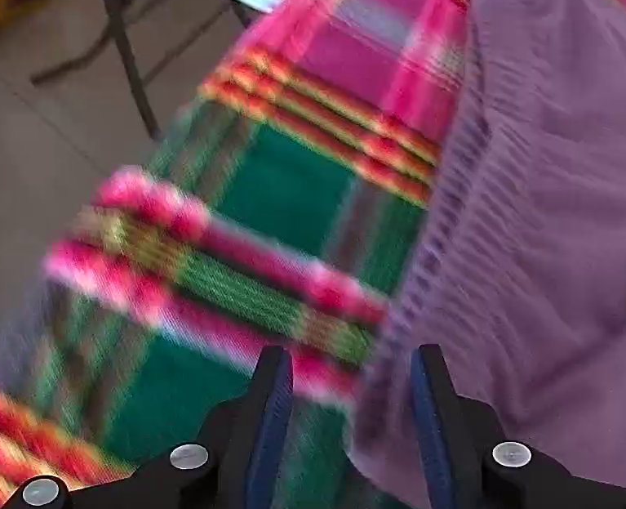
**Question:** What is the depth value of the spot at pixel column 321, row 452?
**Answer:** The depth is 13.4 centimeters.

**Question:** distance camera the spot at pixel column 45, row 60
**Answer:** The depth is 87.1 centimeters.

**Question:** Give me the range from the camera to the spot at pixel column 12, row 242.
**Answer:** Roughly 75.3 centimeters from the viewpoint.

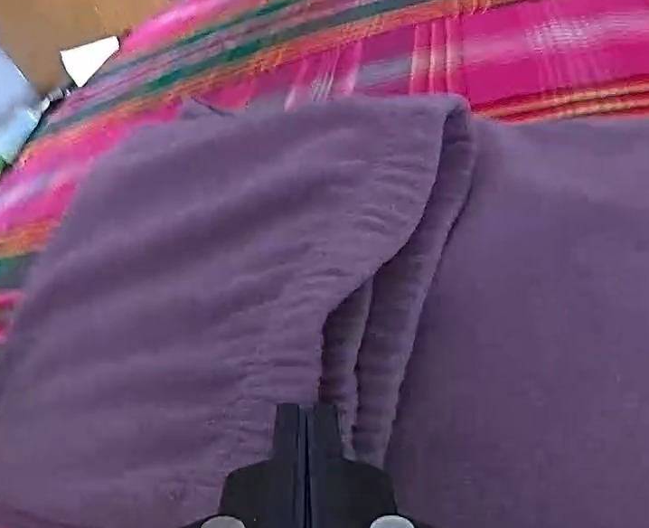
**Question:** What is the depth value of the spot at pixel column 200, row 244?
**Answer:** The depth is 18.9 centimeters.

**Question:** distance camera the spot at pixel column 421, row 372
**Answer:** The depth is 14.1 centimeters.

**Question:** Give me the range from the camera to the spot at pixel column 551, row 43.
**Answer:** Roughly 24.1 centimeters from the viewpoint.

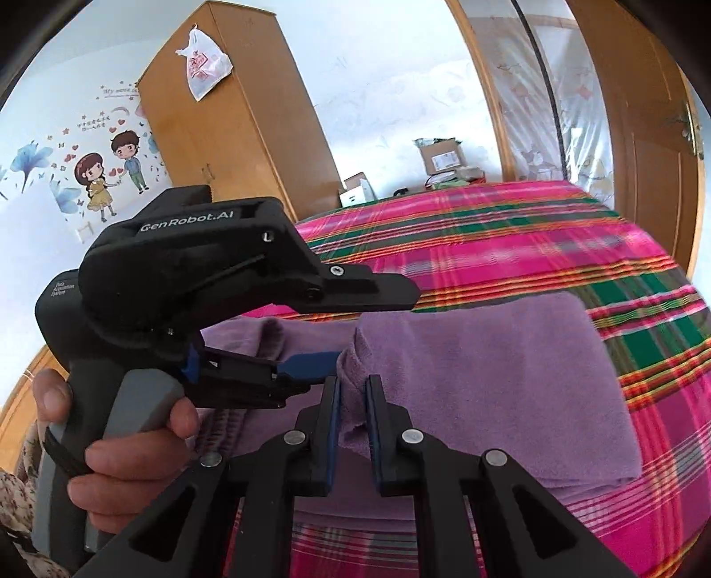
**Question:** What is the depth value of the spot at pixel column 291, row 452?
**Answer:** The depth is 7.2 centimeters.

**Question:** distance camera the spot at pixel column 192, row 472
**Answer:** The depth is 5.7 centimeters.

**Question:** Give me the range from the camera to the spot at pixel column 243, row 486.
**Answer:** Roughly 6.3 centimeters from the viewpoint.

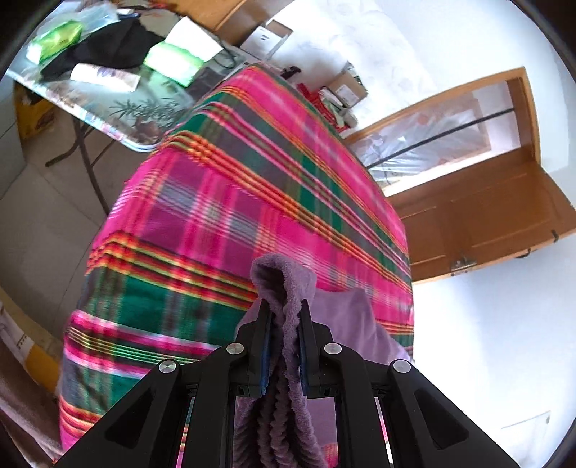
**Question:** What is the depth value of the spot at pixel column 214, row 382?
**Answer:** The depth is 6.1 centimeters.

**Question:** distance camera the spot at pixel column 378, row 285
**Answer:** The depth is 44.2 centimeters.

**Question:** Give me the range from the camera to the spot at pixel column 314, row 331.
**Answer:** Roughly 9.4 centimeters from the viewpoint.

